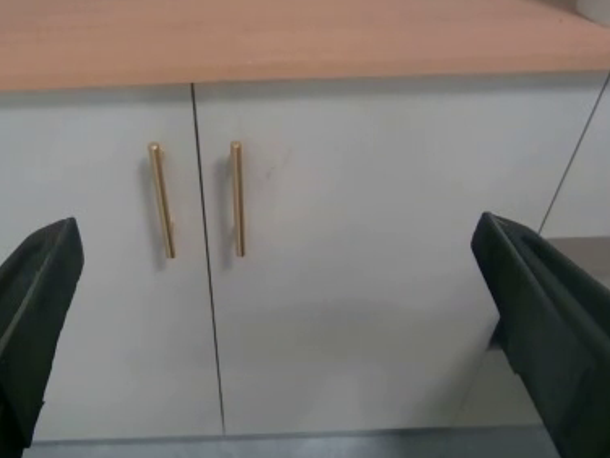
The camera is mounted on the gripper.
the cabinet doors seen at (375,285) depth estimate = 28.1 inches
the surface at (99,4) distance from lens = 24.6 inches
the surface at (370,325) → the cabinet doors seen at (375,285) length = 3.4 inches
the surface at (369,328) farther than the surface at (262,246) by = 5.2 inches
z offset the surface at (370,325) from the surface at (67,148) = 9.9 inches
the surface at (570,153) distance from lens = 24.4 inches
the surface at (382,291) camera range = 28.6 inches
